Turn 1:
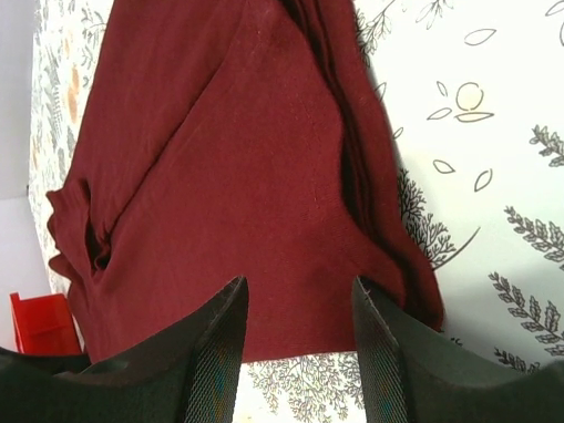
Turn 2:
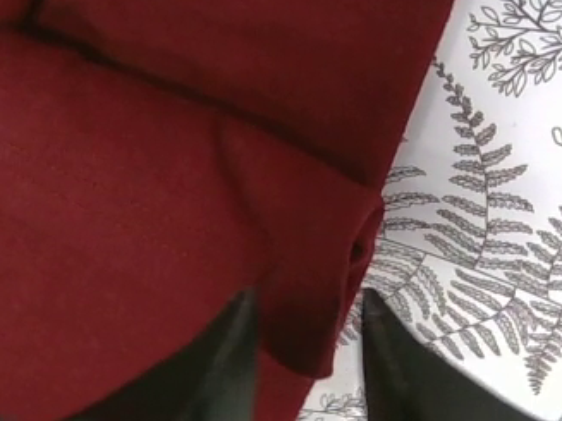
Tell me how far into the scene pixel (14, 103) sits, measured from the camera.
about 160 mm
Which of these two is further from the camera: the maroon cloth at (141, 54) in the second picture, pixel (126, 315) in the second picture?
pixel (126, 315) in the second picture
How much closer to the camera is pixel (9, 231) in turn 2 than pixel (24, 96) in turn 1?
561 mm
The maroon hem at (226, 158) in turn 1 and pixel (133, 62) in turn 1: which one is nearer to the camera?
the maroon hem at (226, 158) in turn 1
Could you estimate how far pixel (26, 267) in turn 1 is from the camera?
about 982 mm
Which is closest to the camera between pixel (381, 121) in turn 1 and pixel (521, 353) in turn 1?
pixel (521, 353) in turn 1
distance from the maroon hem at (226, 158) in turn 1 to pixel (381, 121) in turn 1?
about 91 mm
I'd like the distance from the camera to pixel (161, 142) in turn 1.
about 261 mm
